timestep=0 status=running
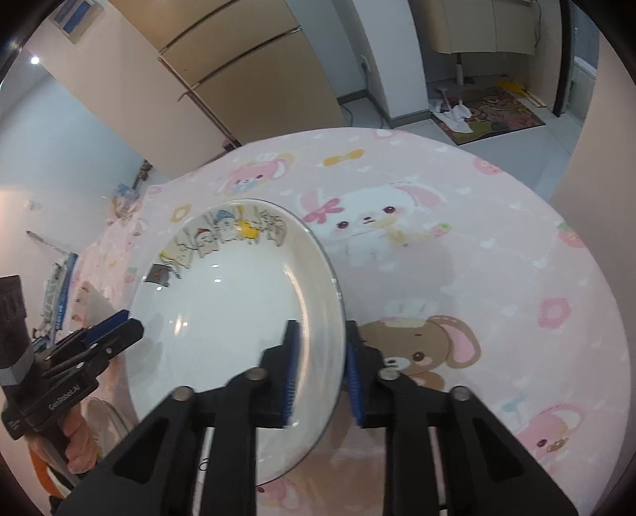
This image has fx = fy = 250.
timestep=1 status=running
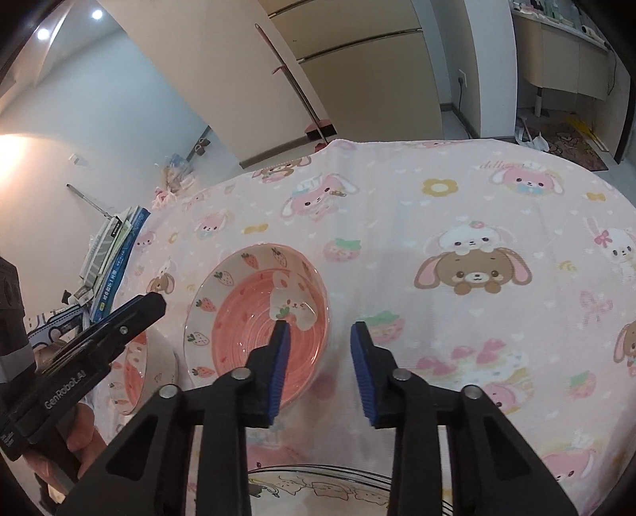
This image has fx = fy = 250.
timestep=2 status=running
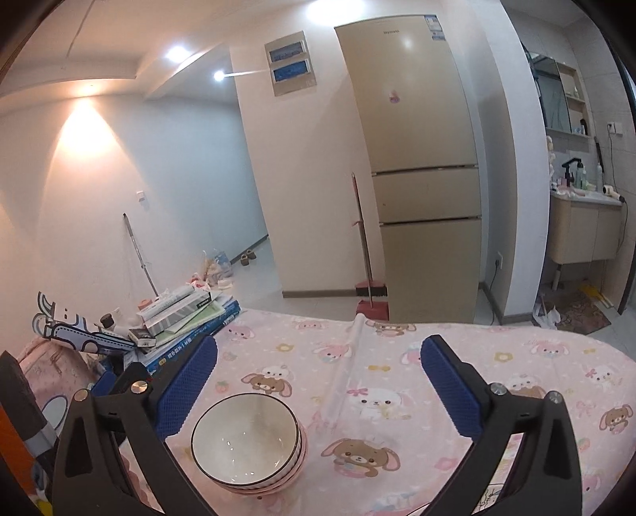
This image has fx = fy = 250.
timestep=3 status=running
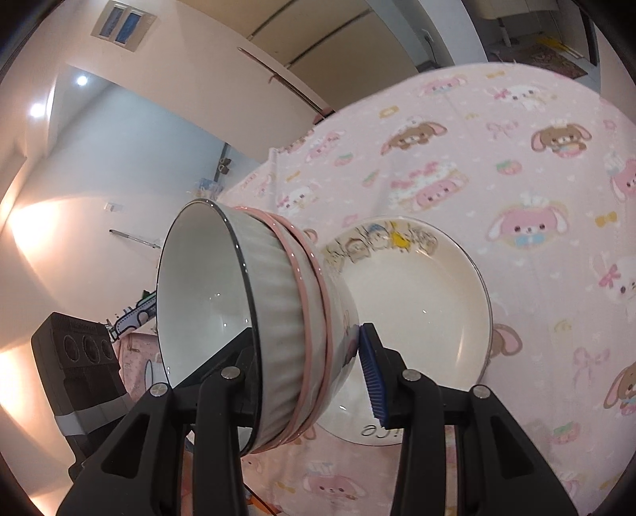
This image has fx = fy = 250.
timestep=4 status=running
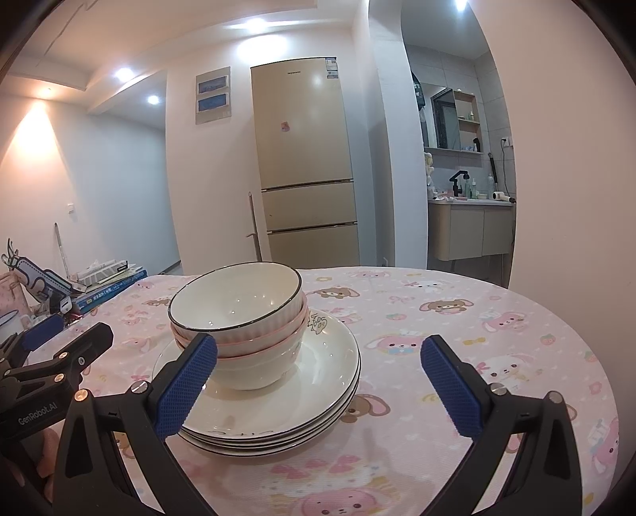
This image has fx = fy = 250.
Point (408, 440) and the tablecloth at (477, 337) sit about 18.3cm from each other.
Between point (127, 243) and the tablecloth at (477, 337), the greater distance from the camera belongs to point (127, 243).
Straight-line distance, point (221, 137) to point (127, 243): 199.0cm.
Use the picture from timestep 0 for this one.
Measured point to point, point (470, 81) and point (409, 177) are 184.3cm apart.
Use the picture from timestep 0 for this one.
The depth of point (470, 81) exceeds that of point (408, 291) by 95.3cm.
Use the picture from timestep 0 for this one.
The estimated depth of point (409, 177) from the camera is 16.1cm.
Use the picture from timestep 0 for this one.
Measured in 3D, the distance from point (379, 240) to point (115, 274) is 39.5cm.
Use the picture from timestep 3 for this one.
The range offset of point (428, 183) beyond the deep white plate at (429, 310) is 4.6cm.
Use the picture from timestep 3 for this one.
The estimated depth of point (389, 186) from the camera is 27.7cm.
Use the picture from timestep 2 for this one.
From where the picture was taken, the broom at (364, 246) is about 144.3cm away.
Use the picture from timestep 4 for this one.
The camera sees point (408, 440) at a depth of 15.0cm.
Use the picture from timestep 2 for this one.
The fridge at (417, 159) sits 95.2cm from the camera.
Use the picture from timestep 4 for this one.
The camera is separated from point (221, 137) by 164.4cm.
